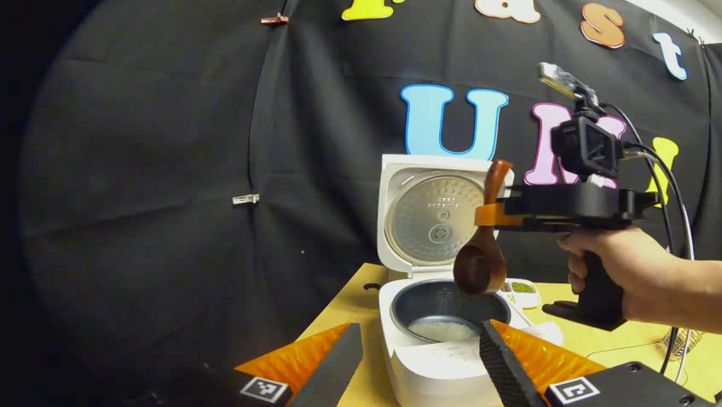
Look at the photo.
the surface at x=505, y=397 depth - 7.6 cm.
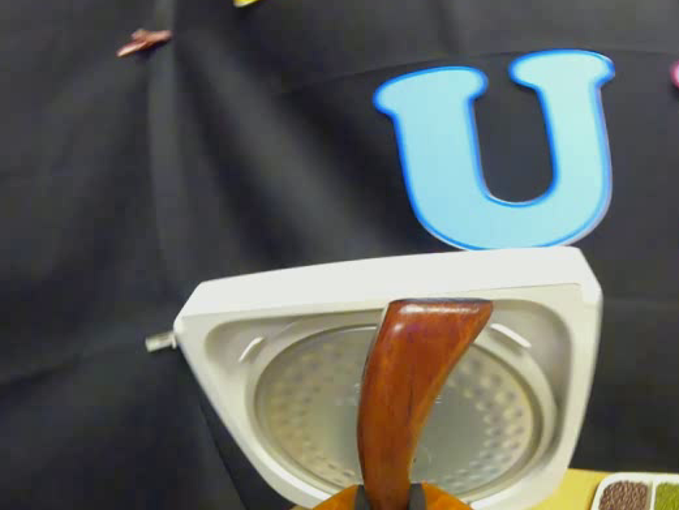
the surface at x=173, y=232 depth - 77.4 cm.
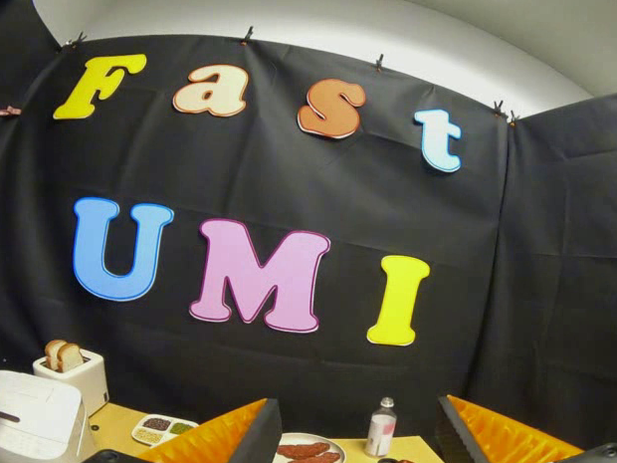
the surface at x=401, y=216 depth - 97.4 cm.
